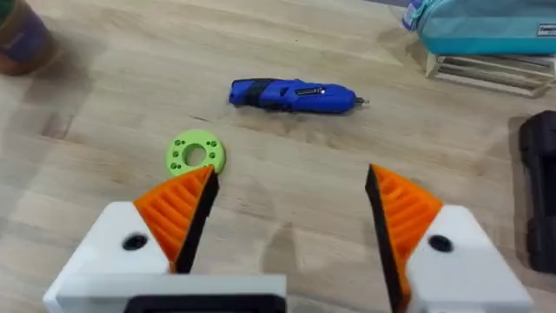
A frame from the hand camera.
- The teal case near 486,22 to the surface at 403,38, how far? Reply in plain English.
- It's about 14.4 centimeters.
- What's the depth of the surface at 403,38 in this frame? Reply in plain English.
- The depth is 58.6 centimeters.
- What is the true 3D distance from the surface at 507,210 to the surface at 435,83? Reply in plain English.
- I'd say 23.2 centimeters.
